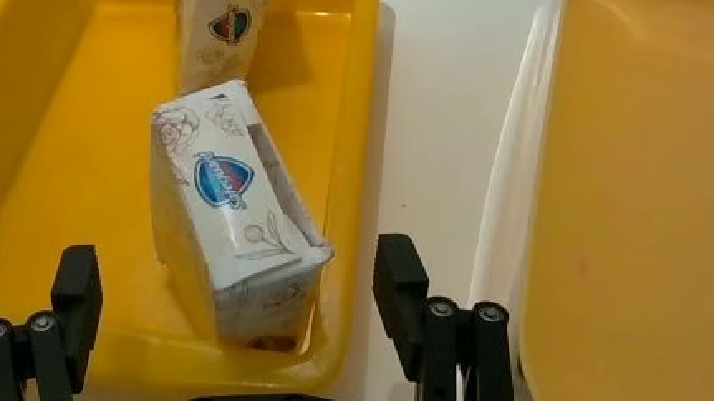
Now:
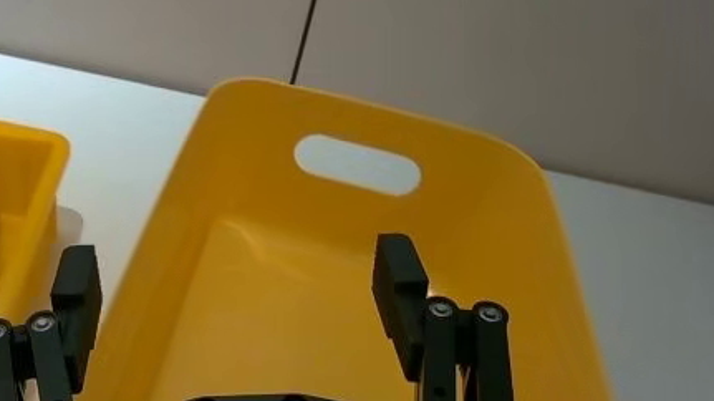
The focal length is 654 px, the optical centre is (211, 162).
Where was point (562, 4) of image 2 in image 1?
out of view
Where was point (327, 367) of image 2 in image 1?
out of view
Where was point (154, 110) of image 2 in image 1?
out of view
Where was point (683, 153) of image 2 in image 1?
out of view
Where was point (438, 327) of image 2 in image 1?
on the gripper
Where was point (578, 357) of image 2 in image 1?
out of view
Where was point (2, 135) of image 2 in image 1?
out of view
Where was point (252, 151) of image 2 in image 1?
out of view
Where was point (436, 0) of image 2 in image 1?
out of view
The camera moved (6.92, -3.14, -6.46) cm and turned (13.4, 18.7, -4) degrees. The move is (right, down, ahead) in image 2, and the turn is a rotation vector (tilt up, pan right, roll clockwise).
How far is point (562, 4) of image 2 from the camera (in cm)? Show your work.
In image 1: out of view, so can't triangulate
Depth by eye: about 46.0 cm
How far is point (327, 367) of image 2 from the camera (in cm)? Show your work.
In image 1: out of view, so can't triangulate
Depth by eye: about 39.4 cm
